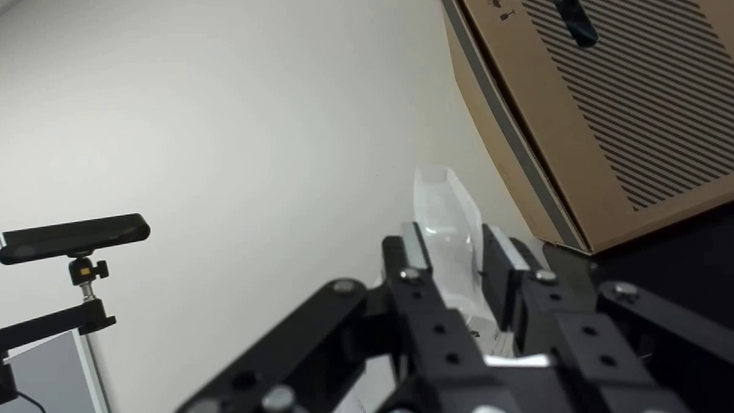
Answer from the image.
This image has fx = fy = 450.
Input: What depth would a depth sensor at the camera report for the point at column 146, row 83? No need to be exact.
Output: About 48 in.
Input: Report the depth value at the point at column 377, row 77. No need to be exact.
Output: About 44 in.
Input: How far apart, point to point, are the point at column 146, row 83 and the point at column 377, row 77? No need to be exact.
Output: About 25 in.
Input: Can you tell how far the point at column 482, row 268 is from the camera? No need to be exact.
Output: About 6 in.
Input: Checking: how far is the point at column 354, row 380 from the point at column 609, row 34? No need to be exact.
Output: About 22 in.
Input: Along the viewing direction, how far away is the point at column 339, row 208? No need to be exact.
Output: About 46 in.
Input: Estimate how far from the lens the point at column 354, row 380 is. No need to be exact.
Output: About 5 in.
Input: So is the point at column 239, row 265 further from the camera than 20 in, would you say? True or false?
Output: True.
